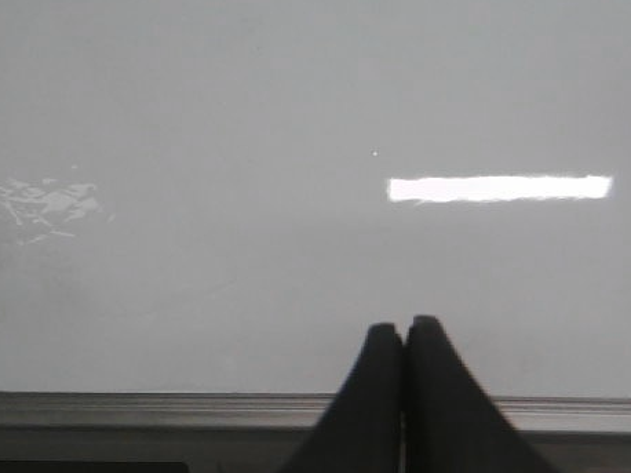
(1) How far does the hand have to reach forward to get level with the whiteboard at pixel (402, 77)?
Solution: 264 mm
